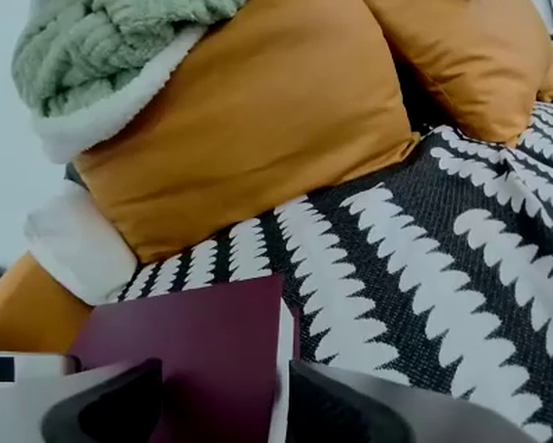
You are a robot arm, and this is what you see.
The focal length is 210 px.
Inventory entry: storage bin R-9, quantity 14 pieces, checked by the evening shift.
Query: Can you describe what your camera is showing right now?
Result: A dark maroon book-like object is near my gripper on a black and white patterned cover, with orange pillows and a fluffy green blanket behind it.
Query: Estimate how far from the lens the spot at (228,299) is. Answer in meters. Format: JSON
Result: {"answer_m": 0.107}
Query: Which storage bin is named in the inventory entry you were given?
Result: Bin R-9
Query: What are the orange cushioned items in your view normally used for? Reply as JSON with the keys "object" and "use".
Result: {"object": "pillow", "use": "resting or supporting the head or back"}
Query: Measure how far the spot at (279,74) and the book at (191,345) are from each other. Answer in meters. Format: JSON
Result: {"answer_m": 0.244}
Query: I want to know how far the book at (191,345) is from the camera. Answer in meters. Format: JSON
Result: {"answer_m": 0.090}
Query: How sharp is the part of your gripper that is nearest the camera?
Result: Blurry and out of focus
